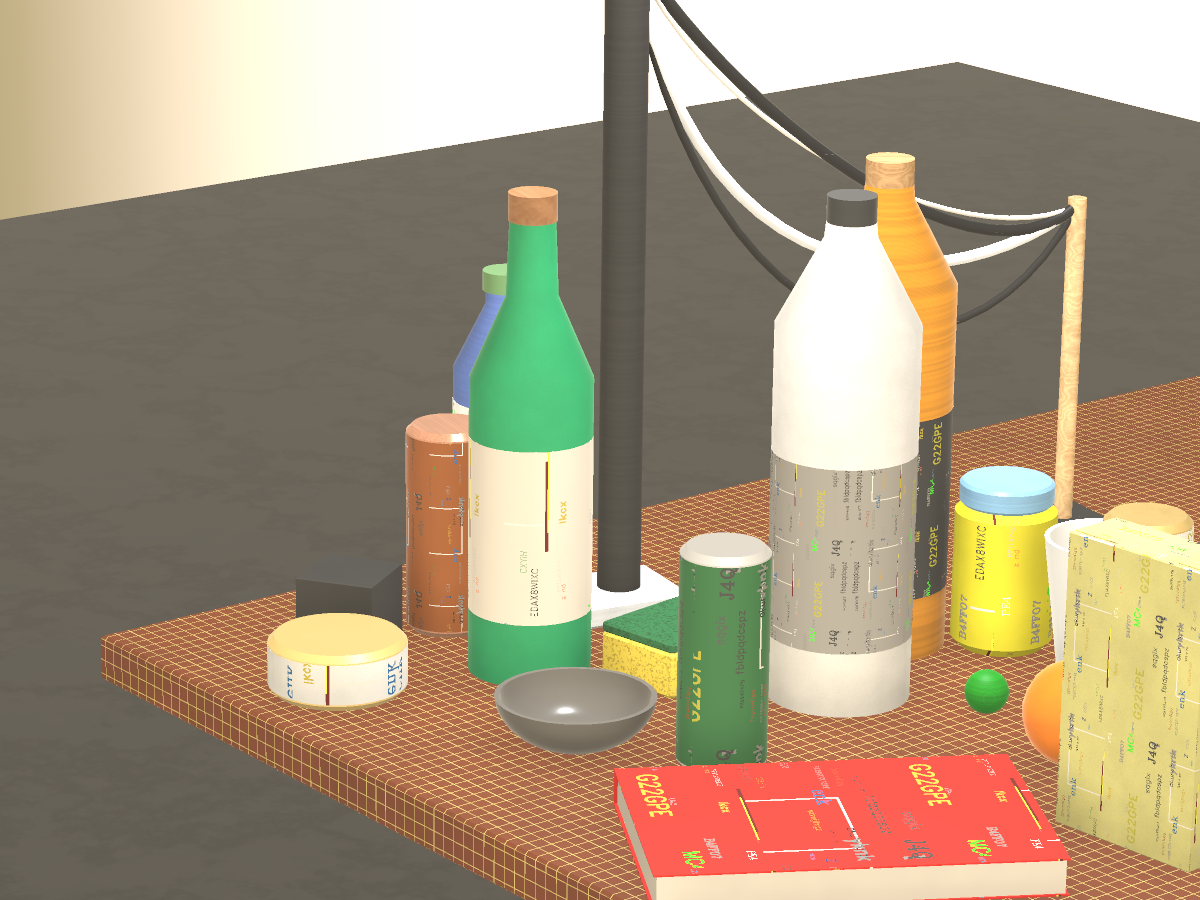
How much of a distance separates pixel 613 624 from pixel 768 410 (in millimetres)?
3797

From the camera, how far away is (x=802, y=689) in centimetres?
251.1

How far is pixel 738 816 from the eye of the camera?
2.301 metres

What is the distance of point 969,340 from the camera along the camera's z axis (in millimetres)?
6730

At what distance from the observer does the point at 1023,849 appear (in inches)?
89.04

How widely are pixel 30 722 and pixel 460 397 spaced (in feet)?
8.120

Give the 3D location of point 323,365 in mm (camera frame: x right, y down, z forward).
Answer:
(-432, -132, 6545)

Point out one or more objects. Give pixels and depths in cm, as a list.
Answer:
- can [337, 661]: 249.7 cm
- bottle [530, 466]: 250.9 cm

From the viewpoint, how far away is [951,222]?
2.726 m

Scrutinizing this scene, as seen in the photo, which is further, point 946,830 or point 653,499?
point 653,499

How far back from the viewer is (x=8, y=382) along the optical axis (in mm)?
6434

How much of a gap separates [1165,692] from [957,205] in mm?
5356

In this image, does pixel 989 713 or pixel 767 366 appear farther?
pixel 767 366

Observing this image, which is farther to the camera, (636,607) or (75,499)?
(75,499)

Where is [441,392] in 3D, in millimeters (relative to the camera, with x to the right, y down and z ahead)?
(-243, -88, 6412)

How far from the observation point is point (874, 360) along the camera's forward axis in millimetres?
2445

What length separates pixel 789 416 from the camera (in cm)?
247.1

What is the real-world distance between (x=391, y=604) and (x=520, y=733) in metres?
0.204
